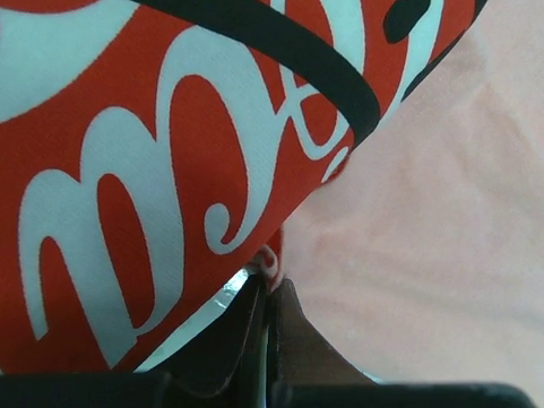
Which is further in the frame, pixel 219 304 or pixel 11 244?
pixel 219 304

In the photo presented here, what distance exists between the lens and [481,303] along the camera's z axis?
191 mm

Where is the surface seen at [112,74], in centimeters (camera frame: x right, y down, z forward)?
(-2.4, -1.9, 6.7)

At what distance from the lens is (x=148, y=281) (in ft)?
0.244

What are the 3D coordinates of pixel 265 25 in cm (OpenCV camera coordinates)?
(-0.1, -2.9, 7.3)

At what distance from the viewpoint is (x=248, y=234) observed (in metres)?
0.082

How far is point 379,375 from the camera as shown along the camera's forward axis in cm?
19.2

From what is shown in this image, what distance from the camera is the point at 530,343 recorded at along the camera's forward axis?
207 mm

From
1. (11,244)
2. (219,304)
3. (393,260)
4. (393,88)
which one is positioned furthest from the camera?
(393,260)

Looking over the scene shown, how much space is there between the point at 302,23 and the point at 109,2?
0.031m

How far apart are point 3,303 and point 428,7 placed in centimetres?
8.9

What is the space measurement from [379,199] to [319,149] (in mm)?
88

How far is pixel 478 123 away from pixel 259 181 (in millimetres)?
118

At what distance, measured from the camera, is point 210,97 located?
0.072 m

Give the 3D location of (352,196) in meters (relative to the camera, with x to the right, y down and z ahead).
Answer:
(0.030, -0.003, 0.162)

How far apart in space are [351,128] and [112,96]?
0.044m

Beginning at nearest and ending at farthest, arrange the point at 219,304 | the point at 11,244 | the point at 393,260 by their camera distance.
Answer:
the point at 11,244, the point at 219,304, the point at 393,260

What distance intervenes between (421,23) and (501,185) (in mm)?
112

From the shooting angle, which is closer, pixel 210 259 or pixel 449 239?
pixel 210 259

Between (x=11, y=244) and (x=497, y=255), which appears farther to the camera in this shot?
(x=497, y=255)

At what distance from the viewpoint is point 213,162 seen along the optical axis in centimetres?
7.3

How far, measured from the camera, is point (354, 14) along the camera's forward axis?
0.078 meters

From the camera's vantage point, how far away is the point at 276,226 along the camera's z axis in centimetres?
8.6
